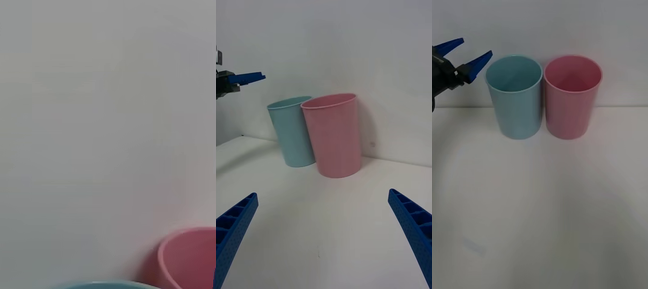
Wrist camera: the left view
range to pixel (167,49) ... 13 inches
pixel (198,10) z distance from camera ... 14 inches
pixel (83,82) vs pixel (215,96) farther ... pixel (215,96)
